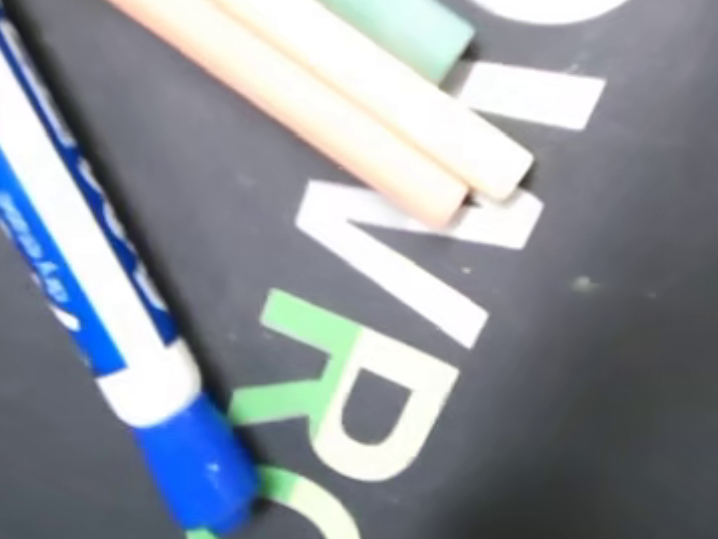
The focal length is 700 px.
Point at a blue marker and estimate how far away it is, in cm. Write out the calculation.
Position in the image: (31, 206)
Edge pixels: (10, 239), (99, 185)
Apparent span = sqrt((99 - 10)**2 + (239 - 185)**2) = 104 px
Physical span ~ 1.7 cm
Distance from the camera = focal length * physical span / apparent span = 700 * 1.7 / 104 = 11.4 cm
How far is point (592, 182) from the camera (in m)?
0.12
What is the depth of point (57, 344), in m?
0.15
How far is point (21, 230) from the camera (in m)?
0.12
